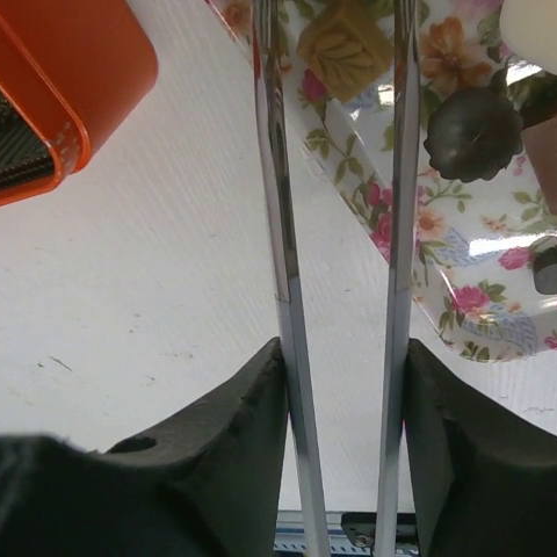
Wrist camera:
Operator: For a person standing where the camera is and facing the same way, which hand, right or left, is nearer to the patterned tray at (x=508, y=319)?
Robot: right
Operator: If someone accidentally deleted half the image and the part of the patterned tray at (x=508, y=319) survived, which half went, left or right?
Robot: left
